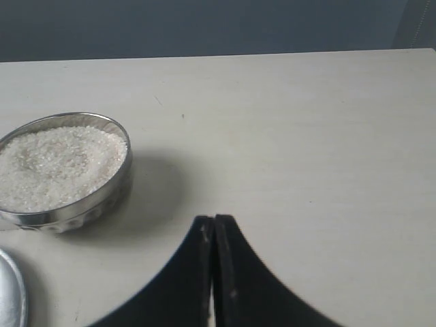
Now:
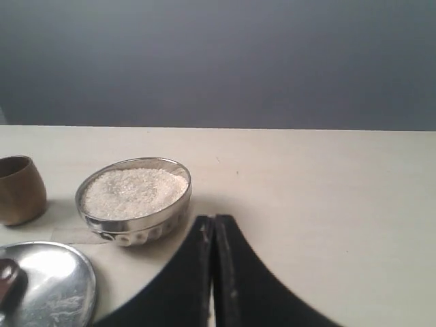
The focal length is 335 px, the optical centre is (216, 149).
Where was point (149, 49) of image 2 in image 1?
out of view
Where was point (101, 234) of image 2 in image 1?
[21, 226]
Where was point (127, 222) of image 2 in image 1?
[54, 212]
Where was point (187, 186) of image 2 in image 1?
[125, 149]
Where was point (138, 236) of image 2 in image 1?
[71, 223]
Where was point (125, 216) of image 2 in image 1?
[49, 203]
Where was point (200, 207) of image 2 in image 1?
[143, 165]
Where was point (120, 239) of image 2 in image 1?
[48, 229]
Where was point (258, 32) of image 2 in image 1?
out of view
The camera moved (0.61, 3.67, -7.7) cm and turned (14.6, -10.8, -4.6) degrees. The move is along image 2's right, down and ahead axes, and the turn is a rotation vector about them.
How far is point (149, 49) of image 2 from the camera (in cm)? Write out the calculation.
Match in image 1: out of view, so can't triangulate
Estimated depth ≈ 89.0 cm
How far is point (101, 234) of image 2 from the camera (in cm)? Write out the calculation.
Match in image 1: (21, 226)
Lens distortion: small
With the camera's turn undone = (21, 226) rotated by (-14.6, 10.8, 4.6) degrees = (77, 298)
Shift in y = 298 - 234 = 64 px
Pixels from centre = 298 - 149 = 149 px
Depth = (focal length · move down - pixels from centre · move ahead) / shift = (335 · 3.67 - 149 · (-7.7)) / 64 = (1229.45 - (-1147.3)) / 64 = 2376.75 / 64 = 37.1 cm
